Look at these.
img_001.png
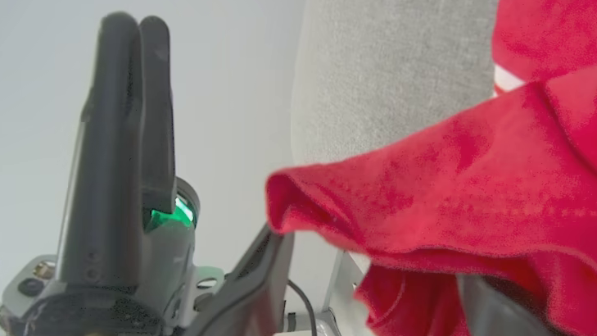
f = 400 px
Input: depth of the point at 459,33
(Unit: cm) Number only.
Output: 16.9
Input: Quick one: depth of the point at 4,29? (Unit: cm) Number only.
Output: 62.2
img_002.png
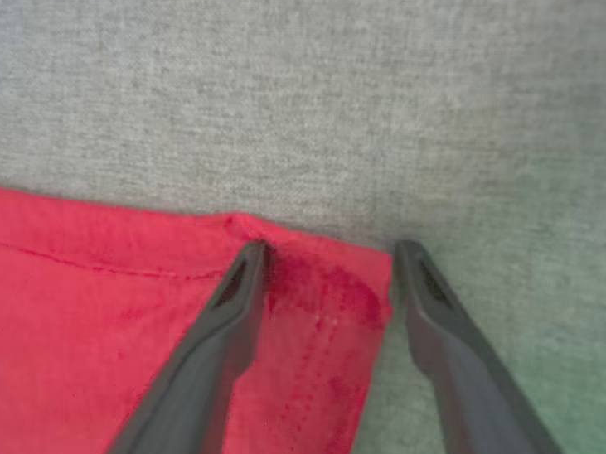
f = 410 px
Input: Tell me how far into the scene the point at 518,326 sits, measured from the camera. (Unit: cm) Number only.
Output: 7.9
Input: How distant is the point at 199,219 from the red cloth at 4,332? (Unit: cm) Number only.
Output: 8.2
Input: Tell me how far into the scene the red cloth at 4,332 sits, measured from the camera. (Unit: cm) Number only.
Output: 12.7
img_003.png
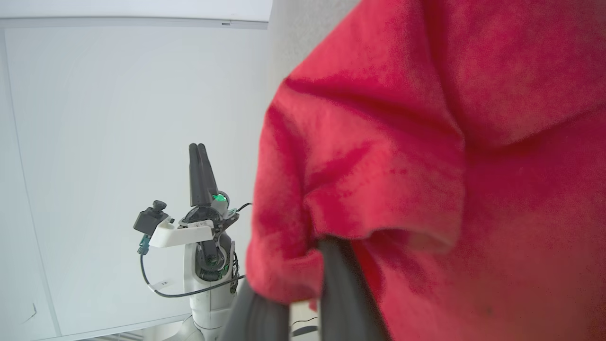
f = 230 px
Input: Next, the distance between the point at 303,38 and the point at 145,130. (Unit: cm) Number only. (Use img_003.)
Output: 73.8
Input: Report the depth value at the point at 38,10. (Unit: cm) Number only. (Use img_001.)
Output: 61.6
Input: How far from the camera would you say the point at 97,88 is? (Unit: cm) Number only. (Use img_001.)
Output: 13.9
